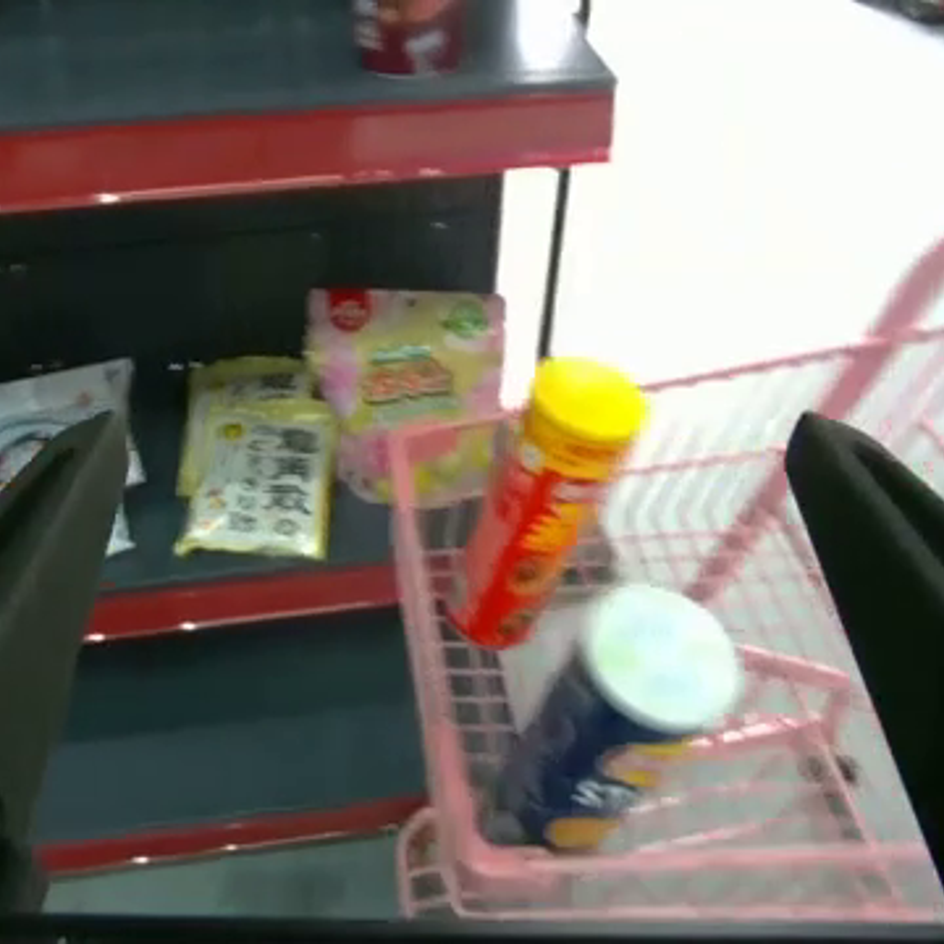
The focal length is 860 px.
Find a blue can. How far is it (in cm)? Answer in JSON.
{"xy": [614, 722], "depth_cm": 33.3}
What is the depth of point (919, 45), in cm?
295.4
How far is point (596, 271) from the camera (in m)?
2.09
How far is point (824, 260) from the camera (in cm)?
212.6
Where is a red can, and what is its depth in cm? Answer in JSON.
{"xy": [541, 504], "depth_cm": 48.7}
